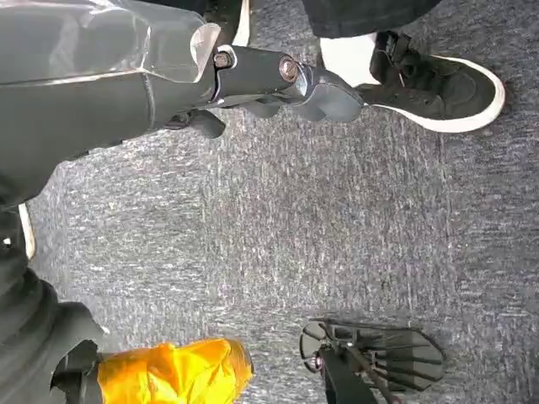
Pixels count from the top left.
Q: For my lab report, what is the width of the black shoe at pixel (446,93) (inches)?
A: Best guess: 3.8 in.
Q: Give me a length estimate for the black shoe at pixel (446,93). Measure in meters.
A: Maybe 0.186 m.
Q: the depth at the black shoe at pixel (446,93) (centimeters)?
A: That's 49.1 cm.
